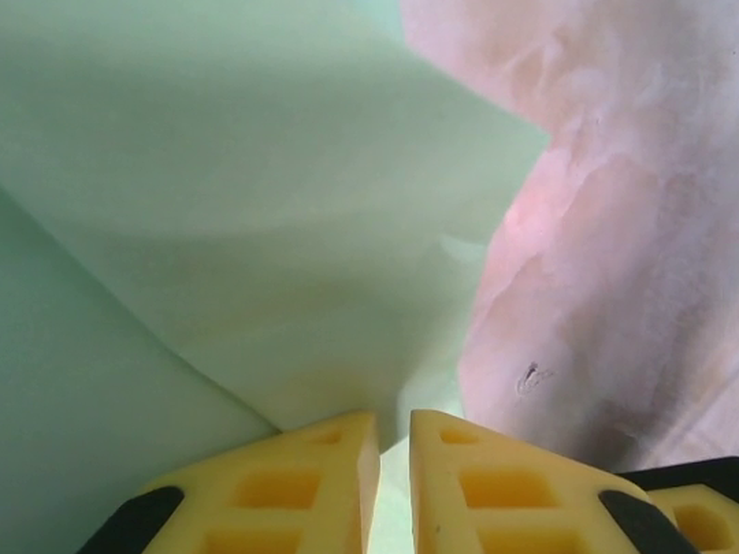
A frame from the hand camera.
[INFO] claw alignment to the mint-green paper sheet seen at (262,194): Left by 0.017 m, up by 0.046 m
